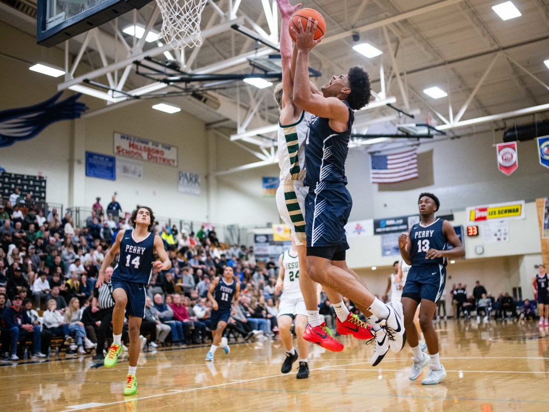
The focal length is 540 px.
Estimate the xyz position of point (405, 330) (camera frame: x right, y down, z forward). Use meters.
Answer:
(1.51, 1.43, 6.20)

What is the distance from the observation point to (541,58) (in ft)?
70.5

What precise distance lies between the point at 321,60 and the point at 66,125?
1075 cm

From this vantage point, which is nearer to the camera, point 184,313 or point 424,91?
point 184,313

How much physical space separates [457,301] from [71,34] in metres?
22.8

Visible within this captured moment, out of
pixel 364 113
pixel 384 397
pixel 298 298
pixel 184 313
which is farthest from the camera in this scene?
pixel 364 113

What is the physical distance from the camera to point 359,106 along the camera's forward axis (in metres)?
4.58

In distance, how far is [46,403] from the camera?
5.52 m

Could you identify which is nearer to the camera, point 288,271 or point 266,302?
point 288,271

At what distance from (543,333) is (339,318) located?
10.6 meters

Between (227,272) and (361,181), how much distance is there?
2189 centimetres

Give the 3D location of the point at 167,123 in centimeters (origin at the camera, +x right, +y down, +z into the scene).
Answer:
(-529, -406, 2699)

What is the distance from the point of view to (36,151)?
21.3 m

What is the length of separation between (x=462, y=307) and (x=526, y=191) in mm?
7242

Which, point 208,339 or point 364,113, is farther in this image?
point 364,113

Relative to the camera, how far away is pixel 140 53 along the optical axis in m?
15.2

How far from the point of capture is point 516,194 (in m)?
27.6

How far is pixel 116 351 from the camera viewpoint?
6.29 m

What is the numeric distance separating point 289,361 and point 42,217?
43.9 feet

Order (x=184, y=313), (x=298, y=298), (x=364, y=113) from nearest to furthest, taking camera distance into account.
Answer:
(x=298, y=298) → (x=184, y=313) → (x=364, y=113)

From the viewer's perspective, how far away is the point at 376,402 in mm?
4938

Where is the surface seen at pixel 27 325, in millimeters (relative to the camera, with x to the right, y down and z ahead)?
(-5323, 2579, 11828)

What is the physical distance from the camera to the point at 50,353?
1311cm
